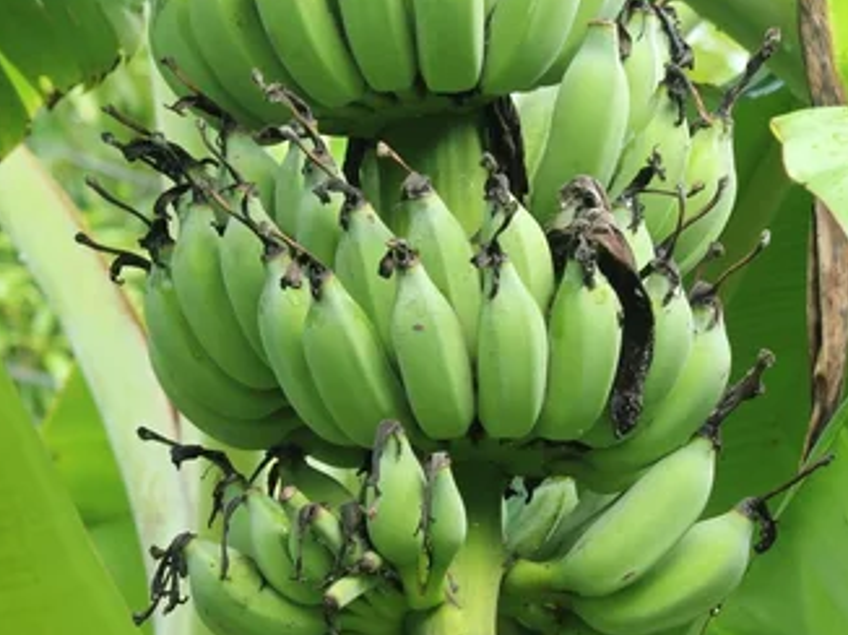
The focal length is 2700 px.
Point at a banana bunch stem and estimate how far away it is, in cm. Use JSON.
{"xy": [469, 618], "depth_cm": 120.5}
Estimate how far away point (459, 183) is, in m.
1.288
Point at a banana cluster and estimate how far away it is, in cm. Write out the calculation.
Location: (451, 295)
Edges: (149, 310), (711, 284)
Size in pixels = √((711 - 149)² + (310 - 284)²) = 563 px
Real size ≈ 25.7 cm
Distance from the camera = focal length × real size / size in pixels = 2700 × 25.7 / 563 = 123.3 cm
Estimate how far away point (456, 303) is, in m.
1.228
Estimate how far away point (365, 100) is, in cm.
131.3
